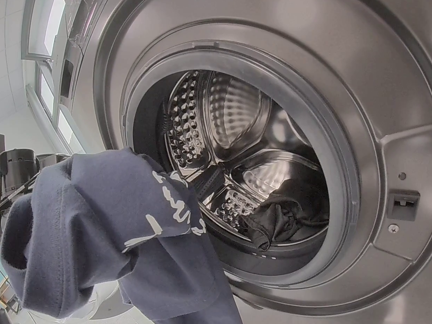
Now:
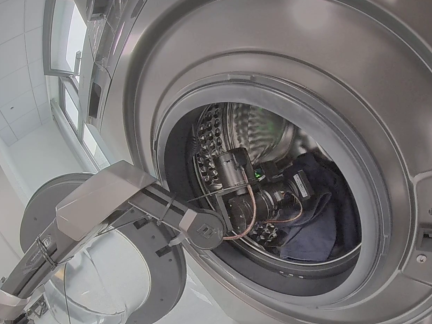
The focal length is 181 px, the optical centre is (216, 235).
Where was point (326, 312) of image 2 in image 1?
[297, 292]
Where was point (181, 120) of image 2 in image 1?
[150, 91]
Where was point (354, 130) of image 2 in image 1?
[317, 92]
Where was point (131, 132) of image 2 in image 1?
[101, 109]
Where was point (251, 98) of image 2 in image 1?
[214, 64]
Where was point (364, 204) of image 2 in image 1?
[330, 170]
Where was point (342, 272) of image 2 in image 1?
[313, 251]
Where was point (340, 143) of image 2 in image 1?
[303, 105]
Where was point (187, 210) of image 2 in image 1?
moved
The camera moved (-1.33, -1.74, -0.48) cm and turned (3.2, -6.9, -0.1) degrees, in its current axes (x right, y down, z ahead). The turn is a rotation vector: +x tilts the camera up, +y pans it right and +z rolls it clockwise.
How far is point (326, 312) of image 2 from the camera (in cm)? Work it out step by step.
Match in image 1: (297, 292)
Lens distortion: too large to triangulate
Depth ≈ 22.1 cm
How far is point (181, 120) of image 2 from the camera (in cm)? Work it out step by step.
Match in image 1: (150, 91)
Lens distortion: too large to triangulate
Depth ≈ 17.4 cm
